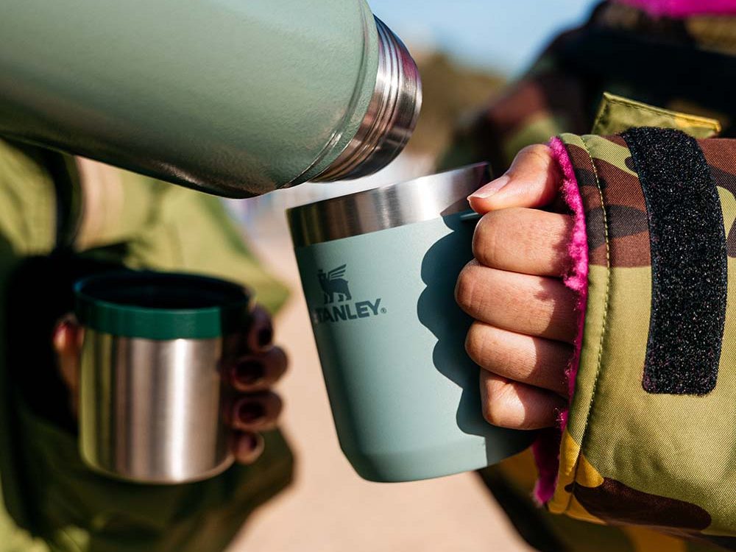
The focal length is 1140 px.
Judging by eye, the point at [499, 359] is 38.9 cm from the camera.
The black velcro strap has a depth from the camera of 37.2 cm.
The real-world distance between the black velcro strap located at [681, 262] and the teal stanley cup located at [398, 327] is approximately 9.9 cm.
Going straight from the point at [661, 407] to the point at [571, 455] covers 3.4 cm.
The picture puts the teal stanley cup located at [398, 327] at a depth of 40.2 cm.
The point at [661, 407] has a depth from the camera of 37.9 cm.
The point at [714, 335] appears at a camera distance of 37.7 cm.
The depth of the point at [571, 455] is 38.6 cm.
